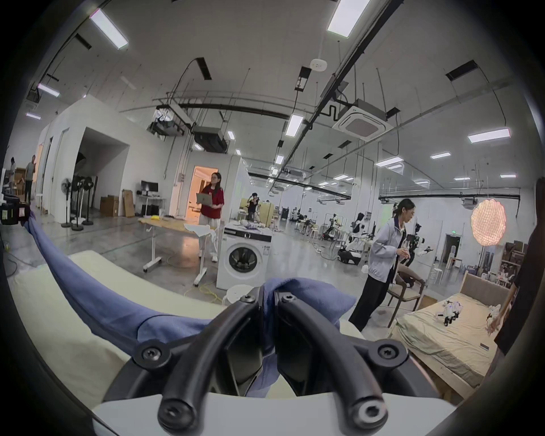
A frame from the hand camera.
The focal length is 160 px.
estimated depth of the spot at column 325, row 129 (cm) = 645
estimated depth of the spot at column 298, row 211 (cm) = 794
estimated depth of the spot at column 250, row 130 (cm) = 775
